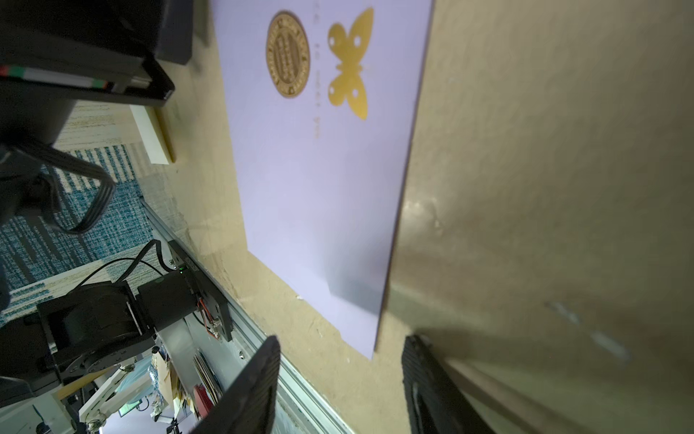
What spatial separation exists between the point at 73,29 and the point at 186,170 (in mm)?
153

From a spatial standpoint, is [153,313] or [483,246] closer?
[483,246]

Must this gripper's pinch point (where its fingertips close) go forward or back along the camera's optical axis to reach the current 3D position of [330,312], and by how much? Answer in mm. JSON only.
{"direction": "forward", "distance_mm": 34}

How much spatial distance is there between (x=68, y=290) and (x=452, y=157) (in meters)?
0.752

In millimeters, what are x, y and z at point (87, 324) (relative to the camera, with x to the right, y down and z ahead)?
(-270, 108, 257)

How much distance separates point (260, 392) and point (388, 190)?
70mm

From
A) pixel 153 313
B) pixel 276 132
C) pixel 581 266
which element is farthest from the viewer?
pixel 153 313

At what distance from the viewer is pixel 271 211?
0.448 feet

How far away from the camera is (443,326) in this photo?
0.268 ft

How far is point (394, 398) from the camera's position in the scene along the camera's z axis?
11.5 cm

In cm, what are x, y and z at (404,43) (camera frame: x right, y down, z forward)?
(1.6, -4.0, 6.1)

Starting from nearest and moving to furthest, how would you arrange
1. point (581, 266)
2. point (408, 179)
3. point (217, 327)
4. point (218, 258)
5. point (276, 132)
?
1. point (581, 266)
2. point (408, 179)
3. point (276, 132)
4. point (218, 258)
5. point (217, 327)

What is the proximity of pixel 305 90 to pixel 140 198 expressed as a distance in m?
0.635

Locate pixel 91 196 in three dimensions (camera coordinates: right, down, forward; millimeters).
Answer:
(-503, -34, 488)

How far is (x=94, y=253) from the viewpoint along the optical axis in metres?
0.515

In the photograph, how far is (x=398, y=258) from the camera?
0.280ft

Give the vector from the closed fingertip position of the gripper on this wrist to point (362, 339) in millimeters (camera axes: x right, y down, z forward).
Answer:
(9, 5, 22)

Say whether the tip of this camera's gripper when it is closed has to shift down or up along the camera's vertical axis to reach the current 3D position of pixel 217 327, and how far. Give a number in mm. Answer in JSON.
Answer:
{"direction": "down", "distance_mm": 91}

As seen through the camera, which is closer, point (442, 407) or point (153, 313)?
point (442, 407)

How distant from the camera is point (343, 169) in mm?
89

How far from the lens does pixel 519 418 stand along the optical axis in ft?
0.240

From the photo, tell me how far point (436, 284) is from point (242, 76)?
0.116 metres

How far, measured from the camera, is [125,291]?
1.008 ft

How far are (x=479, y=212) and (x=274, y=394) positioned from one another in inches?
3.51

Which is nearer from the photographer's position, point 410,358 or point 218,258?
point 410,358

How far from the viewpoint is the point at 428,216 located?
0.072 metres

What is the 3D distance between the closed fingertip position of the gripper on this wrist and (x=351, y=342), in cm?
3.1
